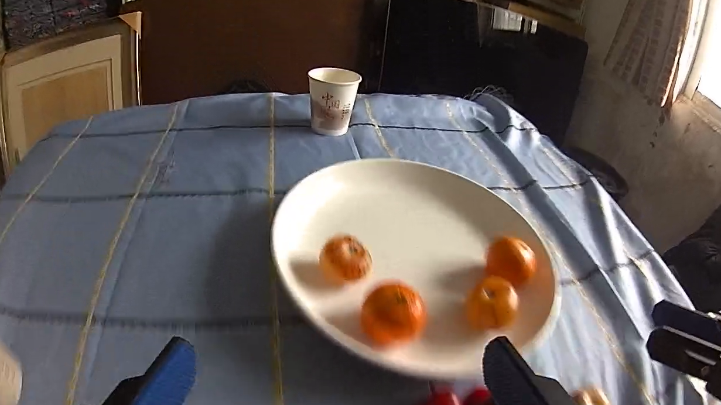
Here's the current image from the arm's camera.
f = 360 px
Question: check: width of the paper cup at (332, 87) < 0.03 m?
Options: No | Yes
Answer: No

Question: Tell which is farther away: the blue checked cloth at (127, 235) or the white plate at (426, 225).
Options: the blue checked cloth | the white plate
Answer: the white plate

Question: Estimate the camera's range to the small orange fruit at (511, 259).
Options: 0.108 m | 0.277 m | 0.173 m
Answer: 0.277 m

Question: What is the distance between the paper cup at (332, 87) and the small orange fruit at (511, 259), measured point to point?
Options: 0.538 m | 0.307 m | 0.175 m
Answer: 0.307 m

